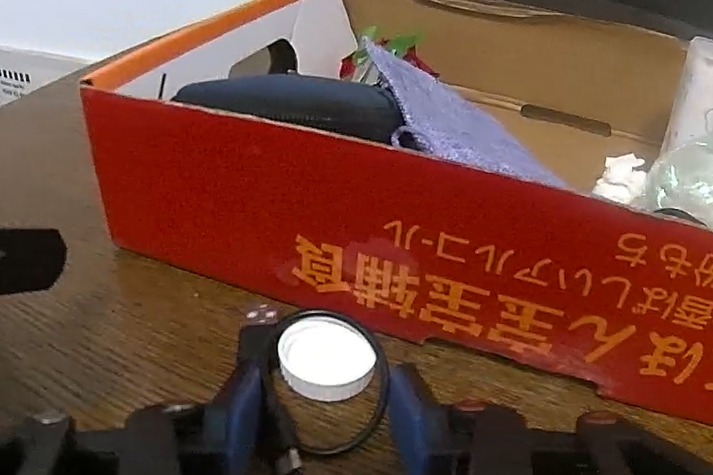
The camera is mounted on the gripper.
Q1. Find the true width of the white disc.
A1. 3.2 centimeters

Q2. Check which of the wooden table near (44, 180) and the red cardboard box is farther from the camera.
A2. the wooden table

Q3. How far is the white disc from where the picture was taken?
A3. 17.7 centimeters

